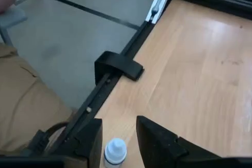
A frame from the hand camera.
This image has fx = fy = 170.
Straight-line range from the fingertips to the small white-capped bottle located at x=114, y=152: 2.8cm.
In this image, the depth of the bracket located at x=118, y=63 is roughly 21.3cm.
